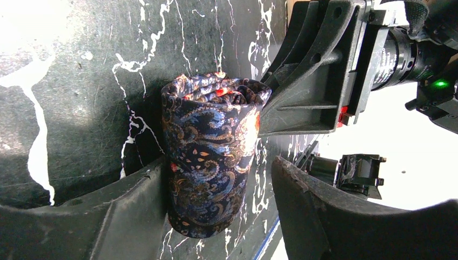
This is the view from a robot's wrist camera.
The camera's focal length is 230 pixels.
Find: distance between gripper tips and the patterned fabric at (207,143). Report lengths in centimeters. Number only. 4.7
